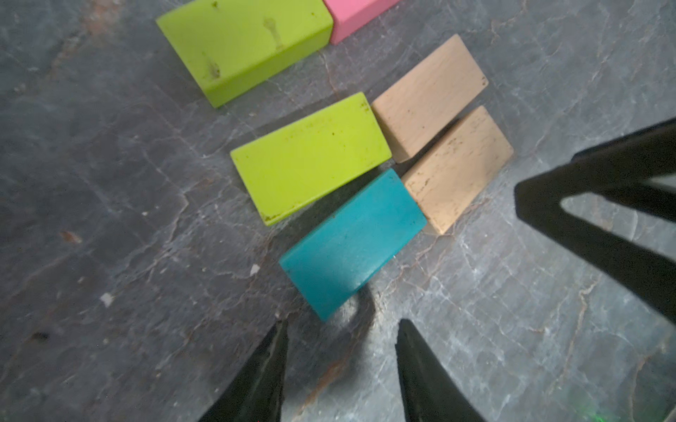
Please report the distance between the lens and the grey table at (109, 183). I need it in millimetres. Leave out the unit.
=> 90
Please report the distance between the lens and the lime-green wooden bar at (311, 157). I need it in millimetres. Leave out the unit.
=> 95
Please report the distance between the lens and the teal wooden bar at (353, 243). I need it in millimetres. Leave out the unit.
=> 97
